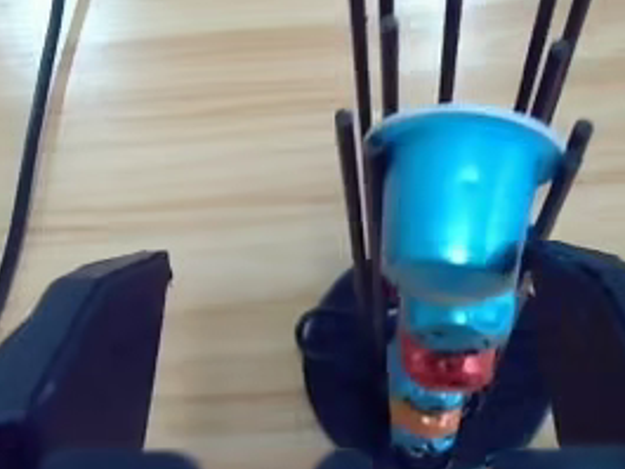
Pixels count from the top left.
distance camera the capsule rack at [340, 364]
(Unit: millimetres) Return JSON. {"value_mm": 300}
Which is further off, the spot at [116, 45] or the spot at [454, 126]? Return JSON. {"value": "spot at [116, 45]"}
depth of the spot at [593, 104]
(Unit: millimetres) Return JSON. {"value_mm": 357}
